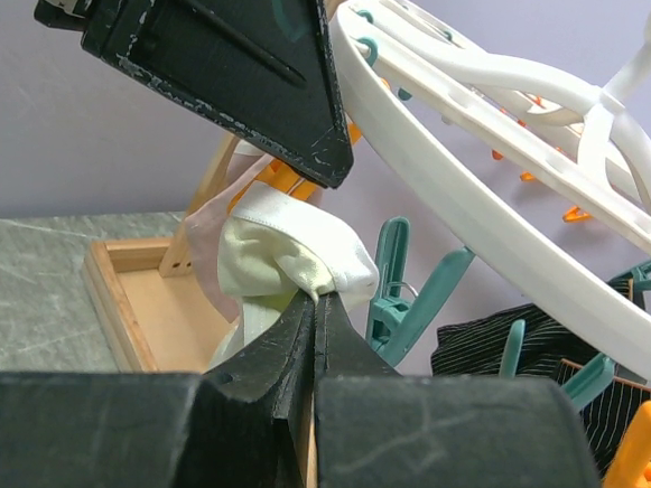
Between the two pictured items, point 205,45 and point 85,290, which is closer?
point 205,45

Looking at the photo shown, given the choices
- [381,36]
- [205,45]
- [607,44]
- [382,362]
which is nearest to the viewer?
[382,362]

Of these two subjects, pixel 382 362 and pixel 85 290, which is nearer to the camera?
pixel 382 362

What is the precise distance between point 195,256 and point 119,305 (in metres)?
0.15

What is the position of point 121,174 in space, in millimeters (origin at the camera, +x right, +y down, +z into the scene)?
(-291, -100, 631)

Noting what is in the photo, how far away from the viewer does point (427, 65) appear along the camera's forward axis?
8.48 inches

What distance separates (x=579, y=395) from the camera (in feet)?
0.48

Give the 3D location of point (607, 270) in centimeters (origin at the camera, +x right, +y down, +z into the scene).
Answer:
(31.4, 2.9, 48.0)

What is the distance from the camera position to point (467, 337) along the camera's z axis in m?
0.50

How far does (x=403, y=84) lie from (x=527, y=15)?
0.39 metres

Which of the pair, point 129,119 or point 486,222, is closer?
point 486,222

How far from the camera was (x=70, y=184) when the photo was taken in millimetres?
592

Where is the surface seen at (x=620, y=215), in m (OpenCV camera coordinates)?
(0.155, -0.015, 0.226)

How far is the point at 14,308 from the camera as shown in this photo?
486 millimetres

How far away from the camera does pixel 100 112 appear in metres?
0.55

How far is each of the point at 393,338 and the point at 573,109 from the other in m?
0.21

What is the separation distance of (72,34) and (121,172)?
206 millimetres

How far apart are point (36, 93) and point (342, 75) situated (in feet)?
1.55

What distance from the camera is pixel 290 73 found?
13.0 cm

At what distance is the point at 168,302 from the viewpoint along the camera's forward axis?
1.952 ft

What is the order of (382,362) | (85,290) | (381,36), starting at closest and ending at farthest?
(382,362), (381,36), (85,290)

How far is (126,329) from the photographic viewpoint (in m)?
0.48

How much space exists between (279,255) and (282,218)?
1.2 cm
